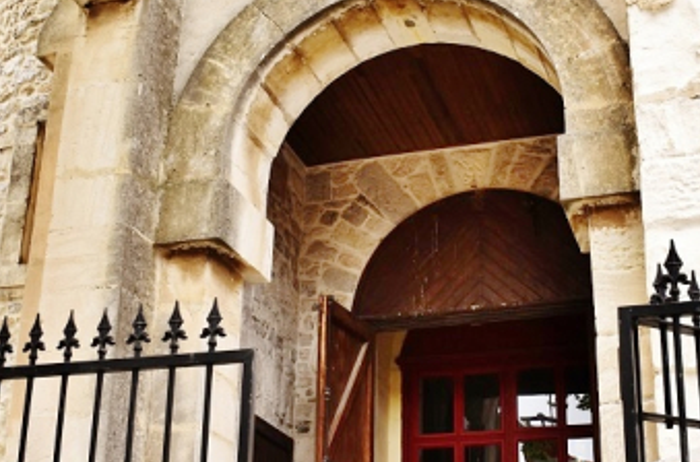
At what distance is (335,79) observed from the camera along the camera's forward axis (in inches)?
309

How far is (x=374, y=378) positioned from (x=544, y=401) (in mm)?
1502

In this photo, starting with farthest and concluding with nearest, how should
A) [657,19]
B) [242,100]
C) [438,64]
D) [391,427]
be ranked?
[391,427]
[438,64]
[242,100]
[657,19]

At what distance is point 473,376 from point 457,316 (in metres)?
1.11

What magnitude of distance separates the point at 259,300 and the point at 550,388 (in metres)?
2.84

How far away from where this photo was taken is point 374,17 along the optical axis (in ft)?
23.5

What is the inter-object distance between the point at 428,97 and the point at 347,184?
4.24 ft

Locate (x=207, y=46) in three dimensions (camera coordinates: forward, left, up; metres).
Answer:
(7.26, 0.90, 1.16)

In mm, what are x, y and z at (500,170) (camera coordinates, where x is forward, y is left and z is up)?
(9434, -1242, 500)

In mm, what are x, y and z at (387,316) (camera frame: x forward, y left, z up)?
(9517, -309, -714)

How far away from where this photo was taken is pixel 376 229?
9.60 meters

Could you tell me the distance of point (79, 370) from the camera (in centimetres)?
411

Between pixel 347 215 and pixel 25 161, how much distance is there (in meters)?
2.82

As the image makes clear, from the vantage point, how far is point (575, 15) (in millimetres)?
6423

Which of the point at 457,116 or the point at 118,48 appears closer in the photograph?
the point at 118,48

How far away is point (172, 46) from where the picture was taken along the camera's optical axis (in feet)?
23.9

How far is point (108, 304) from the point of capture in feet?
20.7

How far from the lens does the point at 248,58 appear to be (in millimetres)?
7083

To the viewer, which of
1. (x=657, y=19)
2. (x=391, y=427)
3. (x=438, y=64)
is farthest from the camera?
(x=391, y=427)

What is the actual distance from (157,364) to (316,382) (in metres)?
4.90

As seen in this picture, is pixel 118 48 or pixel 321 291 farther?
pixel 321 291

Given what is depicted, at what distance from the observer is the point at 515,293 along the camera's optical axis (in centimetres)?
926

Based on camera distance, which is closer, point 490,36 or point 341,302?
point 490,36
